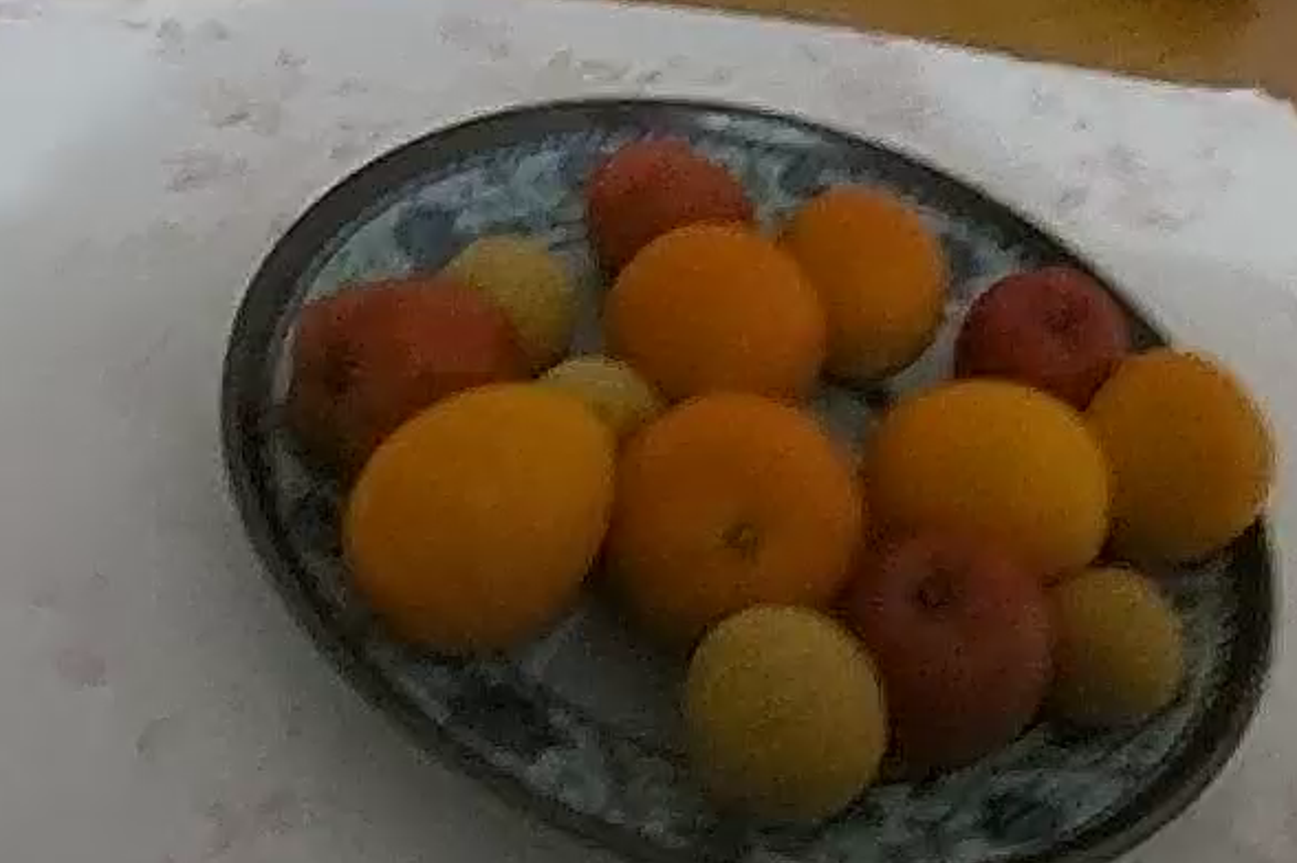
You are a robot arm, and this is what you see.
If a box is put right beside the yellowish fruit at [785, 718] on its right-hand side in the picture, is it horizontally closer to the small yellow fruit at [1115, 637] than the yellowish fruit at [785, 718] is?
Yes
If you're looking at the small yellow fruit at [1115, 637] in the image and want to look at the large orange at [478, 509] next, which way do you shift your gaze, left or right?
Left
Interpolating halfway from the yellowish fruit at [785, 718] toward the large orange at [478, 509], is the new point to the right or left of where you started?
Left
